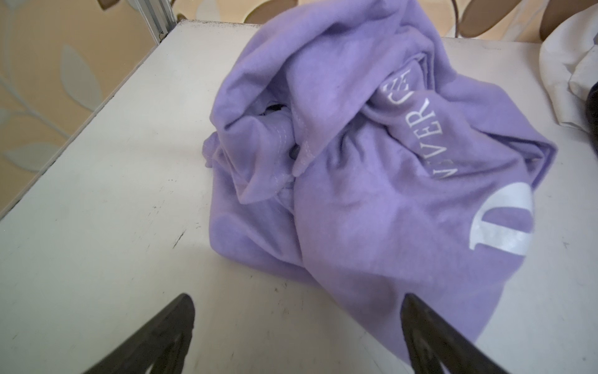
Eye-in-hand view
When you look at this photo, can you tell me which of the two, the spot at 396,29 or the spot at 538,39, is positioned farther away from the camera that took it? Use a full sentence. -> For the spot at 396,29 versus the spot at 538,39, the deeper object is the spot at 538,39.
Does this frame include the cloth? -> yes
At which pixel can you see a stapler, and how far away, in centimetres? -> I don't see the stapler anywhere in the frame.
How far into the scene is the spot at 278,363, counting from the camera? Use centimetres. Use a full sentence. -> In this image, the depth of the spot at 278,363 is roughly 12.0 centimeters.
